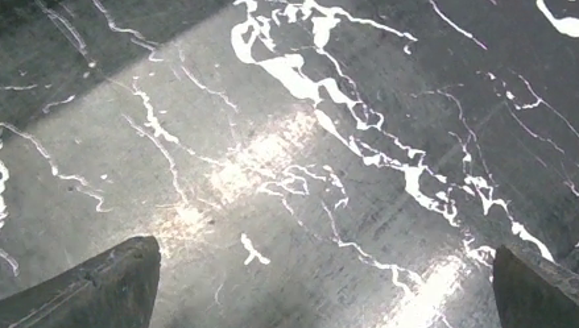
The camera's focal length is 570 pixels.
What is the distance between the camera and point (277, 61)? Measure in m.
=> ~0.269 m
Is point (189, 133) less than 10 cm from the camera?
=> No
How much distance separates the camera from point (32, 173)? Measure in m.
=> ~0.236 m
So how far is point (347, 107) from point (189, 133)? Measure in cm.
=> ~7.4 cm
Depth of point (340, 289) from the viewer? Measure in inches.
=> ~9.5 in
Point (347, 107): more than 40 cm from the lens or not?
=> No
